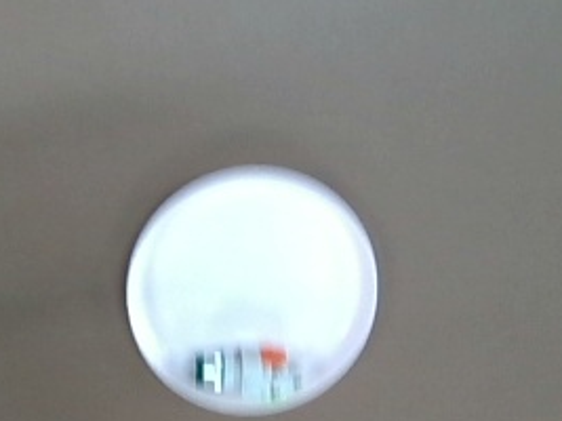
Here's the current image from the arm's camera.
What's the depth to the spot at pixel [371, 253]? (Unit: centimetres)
61.6
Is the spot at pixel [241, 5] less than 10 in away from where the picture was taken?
nope
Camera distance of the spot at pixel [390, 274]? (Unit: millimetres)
632
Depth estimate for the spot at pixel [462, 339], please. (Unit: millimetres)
651
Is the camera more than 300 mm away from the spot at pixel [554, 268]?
yep
